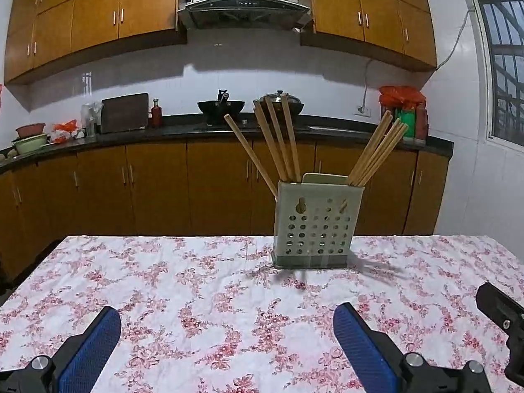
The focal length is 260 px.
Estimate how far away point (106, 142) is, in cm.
140.5
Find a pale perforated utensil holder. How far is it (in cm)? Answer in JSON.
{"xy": [316, 210], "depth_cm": 36.5}
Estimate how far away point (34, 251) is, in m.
1.475
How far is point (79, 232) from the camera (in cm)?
168.6
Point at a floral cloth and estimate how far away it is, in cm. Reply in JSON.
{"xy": [229, 388], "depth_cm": 22.3}
